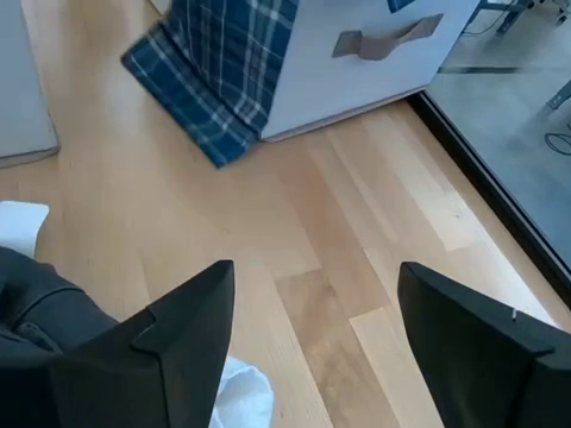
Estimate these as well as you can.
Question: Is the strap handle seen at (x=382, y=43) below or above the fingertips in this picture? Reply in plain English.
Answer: In the picture, the strap handle seen at (x=382, y=43) is above the fingertips.

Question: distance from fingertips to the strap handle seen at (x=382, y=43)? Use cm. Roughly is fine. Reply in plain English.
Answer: About 38 cm straight-line.

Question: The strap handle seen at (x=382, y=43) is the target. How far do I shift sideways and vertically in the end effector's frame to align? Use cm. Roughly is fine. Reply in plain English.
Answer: Move 9 cm right and 8 cm up.

